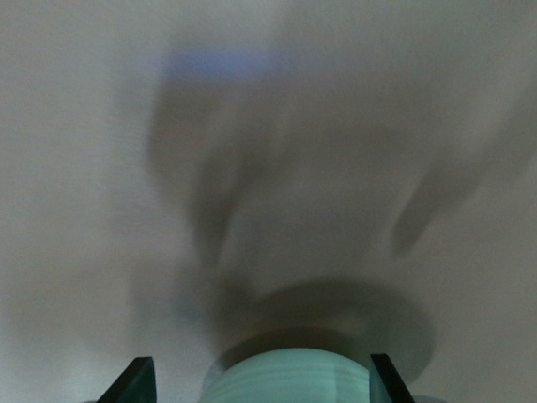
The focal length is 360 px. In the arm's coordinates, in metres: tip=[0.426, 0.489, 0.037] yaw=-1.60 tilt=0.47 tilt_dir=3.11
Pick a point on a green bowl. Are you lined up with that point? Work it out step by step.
Green bowl: at (282, 399)
Where the gripper would land: (266, 293)
Error right in the image ≈ 0.008 m
Error up in the image ≈ -0.010 m
Image right, in the arm's axes = (cos(yaw), sin(yaw)) = (cos(-1.60), sin(-1.60)) = (-0.029, -1.000)
Image up, in the arm's axes = (-sin(yaw), cos(yaw)) = (1.000, -0.029)
Move = error right × image right + error up × image up = 0.008 × (-0.029, -1.000) + (-0.010) × (1.000, -0.029) = (-0.010, -0.008) m
Target = tip + move = (0.426, 0.489) + (-0.010, -0.008) = (0.416, 0.481) m
Distance to move = √((-0.010)² + (-0.008)²) = 0.013 m
Lined up (within 0.02 m)? 0.013 < 0.02, so yes
